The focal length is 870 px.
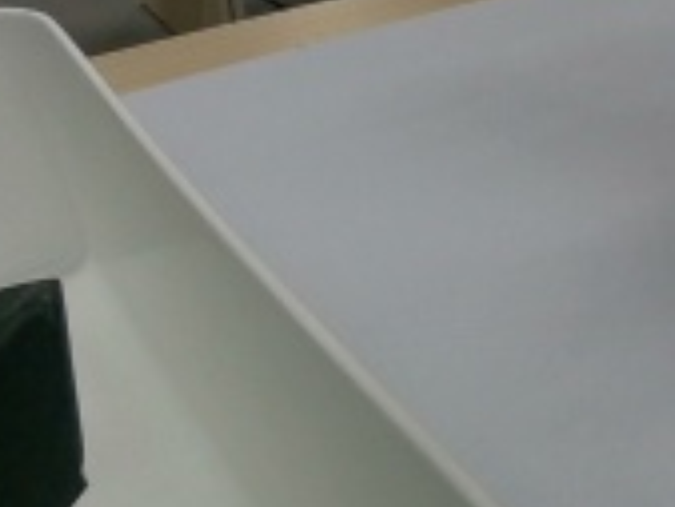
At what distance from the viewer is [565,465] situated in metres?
0.250

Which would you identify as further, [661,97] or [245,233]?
[661,97]

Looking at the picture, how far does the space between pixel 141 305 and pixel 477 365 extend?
109 millimetres

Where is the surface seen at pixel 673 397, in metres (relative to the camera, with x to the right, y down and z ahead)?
(0.108, 0.046, 0.270)

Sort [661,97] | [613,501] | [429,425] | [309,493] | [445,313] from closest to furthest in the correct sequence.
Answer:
1. [309,493]
2. [613,501]
3. [429,425]
4. [445,313]
5. [661,97]

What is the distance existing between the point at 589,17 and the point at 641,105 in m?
0.111

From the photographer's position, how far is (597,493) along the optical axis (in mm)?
241

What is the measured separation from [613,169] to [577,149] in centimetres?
2.2

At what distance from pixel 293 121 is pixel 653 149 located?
170mm

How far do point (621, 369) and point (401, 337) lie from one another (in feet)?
0.243

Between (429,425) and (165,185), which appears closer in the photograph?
(165,185)

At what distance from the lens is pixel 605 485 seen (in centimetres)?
24.4

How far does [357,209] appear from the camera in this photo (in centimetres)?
35.9

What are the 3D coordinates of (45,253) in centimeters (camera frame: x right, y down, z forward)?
(-10.4, 0.0, 32.0)

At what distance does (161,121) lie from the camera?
420 mm

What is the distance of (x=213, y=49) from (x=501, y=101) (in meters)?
0.192

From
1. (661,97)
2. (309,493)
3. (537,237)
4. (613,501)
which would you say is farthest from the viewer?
(661,97)

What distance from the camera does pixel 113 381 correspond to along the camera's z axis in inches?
11.04

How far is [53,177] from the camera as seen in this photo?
0.306 metres

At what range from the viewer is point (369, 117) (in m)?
0.420

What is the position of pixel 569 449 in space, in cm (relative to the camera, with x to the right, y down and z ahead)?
(7.0, 5.9, 25.5)

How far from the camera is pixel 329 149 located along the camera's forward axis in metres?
0.396

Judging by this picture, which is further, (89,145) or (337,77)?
(337,77)
